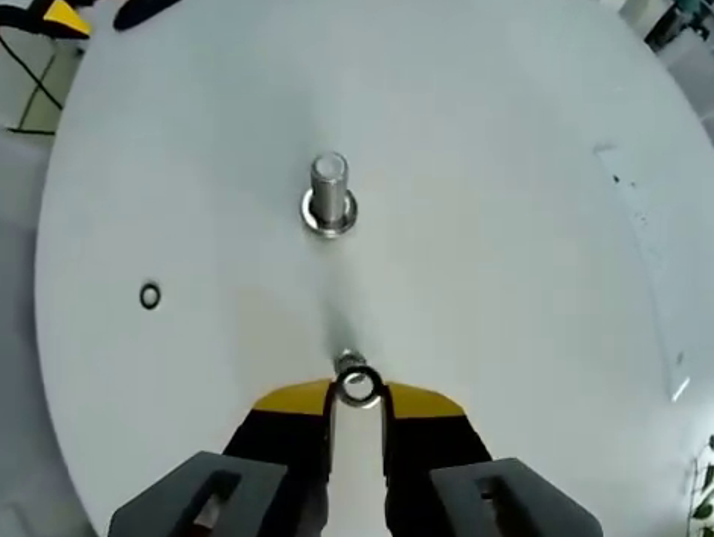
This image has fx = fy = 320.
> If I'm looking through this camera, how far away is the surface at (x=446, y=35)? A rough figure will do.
0.28 m
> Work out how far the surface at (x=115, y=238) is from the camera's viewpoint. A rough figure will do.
0.20 m
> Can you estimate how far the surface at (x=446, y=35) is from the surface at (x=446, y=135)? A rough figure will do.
0.16 m
